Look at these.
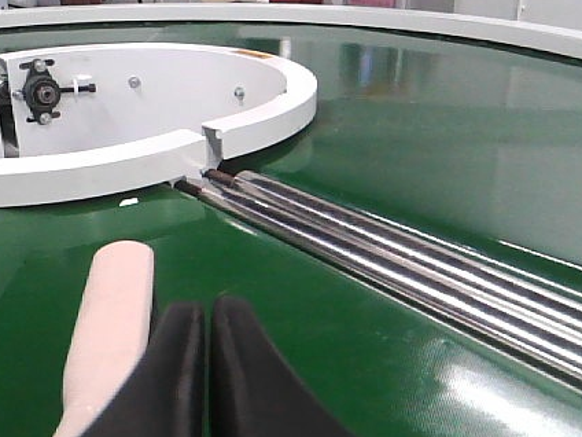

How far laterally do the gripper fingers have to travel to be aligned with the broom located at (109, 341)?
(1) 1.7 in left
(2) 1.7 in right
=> 1
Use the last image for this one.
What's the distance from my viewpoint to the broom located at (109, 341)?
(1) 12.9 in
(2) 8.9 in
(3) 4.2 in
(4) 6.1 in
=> 1
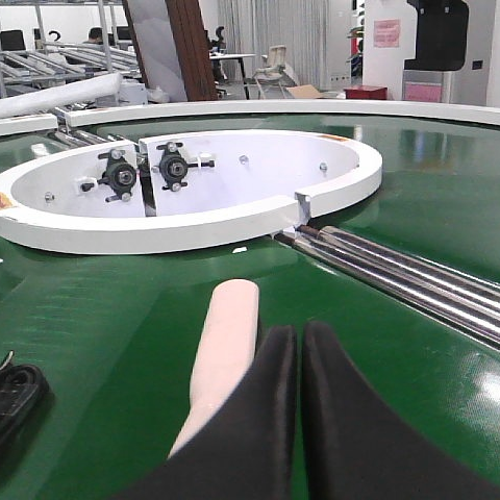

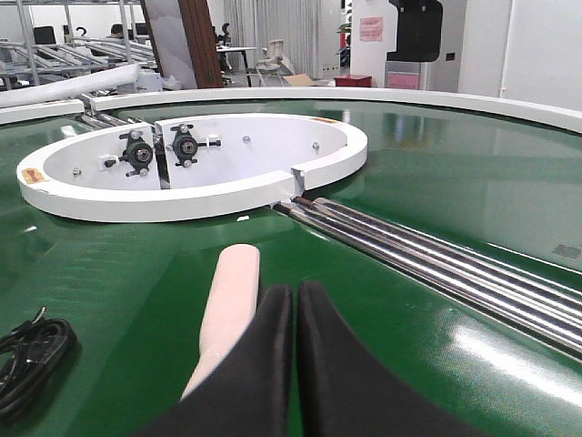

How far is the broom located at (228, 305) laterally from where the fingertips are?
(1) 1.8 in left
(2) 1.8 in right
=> 1
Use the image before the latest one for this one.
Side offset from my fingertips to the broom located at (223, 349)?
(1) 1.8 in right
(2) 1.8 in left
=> 2
